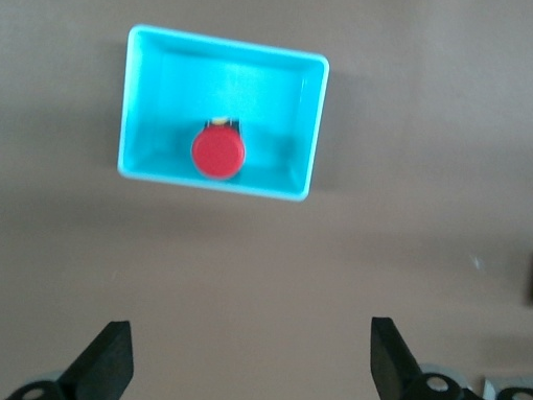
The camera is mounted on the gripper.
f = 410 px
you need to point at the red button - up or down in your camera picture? up
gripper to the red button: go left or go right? left
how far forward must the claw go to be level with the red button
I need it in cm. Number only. 13.4
